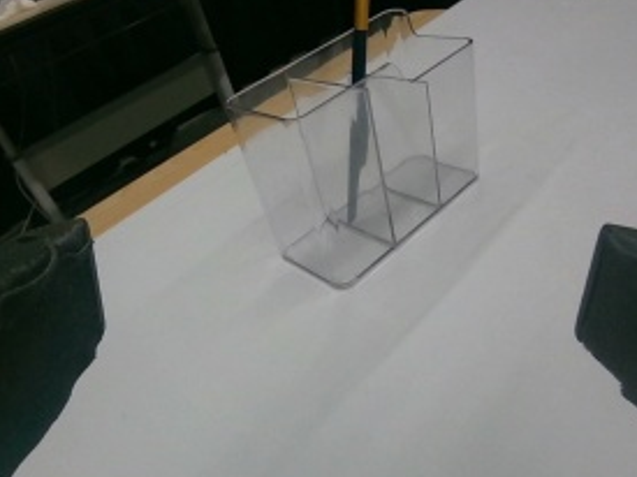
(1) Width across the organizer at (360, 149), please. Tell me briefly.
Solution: In reality, the organizer at (360, 149) is 13.2 centimetres wide.
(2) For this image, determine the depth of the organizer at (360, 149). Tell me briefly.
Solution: Looking through the camera, the organizer at (360, 149) is about 24.1 centimetres away.
